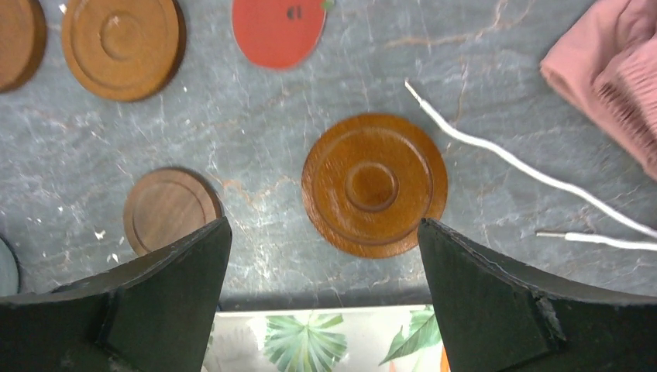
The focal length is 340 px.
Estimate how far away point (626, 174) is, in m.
0.23
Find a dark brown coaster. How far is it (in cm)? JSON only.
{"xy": [172, 203], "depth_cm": 28.3}
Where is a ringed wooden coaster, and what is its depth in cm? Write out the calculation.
Position in the image: (375, 173)
Opposite edges: (328, 239), (420, 129)
Apparent size = √((420 − 328)² + (239 − 129)²) = 143 px
Physical size ≈ 10.8 cm
Depth = focal length × physical size / apparent size = 340 × 10.8 / 143 = 25.7 cm
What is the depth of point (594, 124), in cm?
23.6
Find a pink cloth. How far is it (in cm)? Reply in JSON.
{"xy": [598, 65], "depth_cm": 22.0}
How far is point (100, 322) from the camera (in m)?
0.06
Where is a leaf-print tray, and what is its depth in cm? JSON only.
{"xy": [366, 339], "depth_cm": 26.6}
